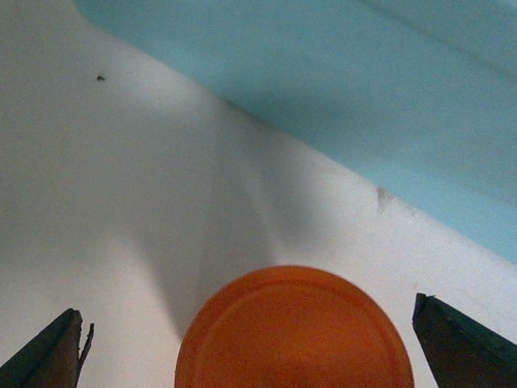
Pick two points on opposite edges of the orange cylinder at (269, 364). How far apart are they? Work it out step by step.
Physical size: about 4.7 cm
Edges: (177, 364), (409, 364)
Size in pixels = 409 - 177 = 232 px
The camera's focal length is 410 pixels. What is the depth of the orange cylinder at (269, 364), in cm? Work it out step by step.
Depth = focal length * physical size / size in pixels = 410 * 4.7 / 232 = 8.3 cm
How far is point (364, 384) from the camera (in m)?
0.081
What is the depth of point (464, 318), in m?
0.088
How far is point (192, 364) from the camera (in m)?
0.084
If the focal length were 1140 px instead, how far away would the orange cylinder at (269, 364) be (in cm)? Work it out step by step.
Depth = focal length * physical size / size in pixels = 1140 * 4.7 / 232 = 23.1 cm
